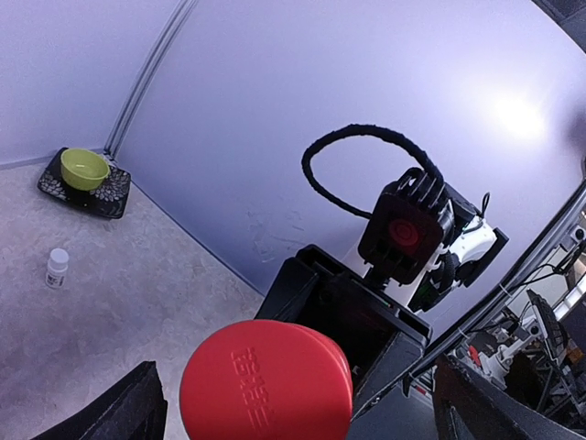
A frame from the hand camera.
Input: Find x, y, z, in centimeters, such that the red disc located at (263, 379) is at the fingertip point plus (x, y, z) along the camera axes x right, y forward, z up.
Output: -1.0, -1.5, 0.8
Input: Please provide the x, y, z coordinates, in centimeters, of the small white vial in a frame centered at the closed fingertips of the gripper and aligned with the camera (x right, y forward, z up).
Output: -33.7, 27.8, -1.3
